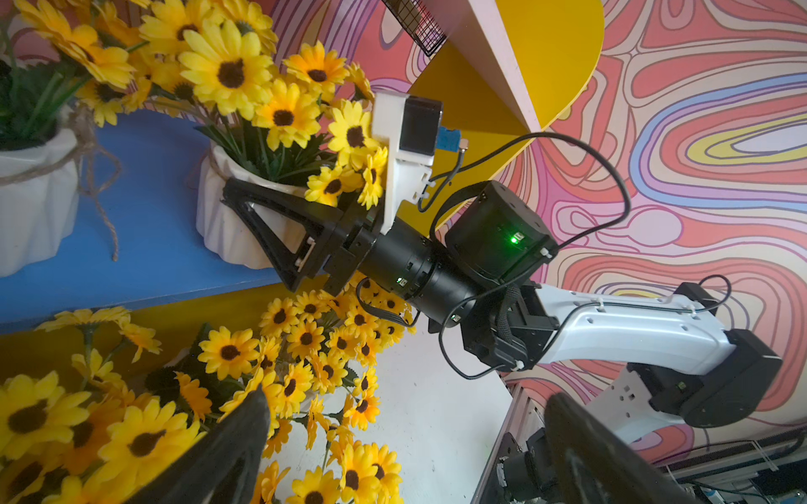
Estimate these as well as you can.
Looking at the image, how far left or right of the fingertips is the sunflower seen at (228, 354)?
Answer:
5.0 in to the left.
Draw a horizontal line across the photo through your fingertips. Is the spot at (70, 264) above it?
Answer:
Yes.
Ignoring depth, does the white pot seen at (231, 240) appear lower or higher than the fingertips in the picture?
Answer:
The white pot seen at (231, 240) is higher in the picture.
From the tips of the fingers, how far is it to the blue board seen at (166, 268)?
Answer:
The gap is 8.4 in.
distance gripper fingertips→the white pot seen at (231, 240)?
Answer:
7.5 in, roughly.
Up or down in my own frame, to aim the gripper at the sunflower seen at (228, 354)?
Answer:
It's down in the gripper's frame.
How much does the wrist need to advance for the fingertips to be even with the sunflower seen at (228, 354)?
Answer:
Something like 3.4 in.
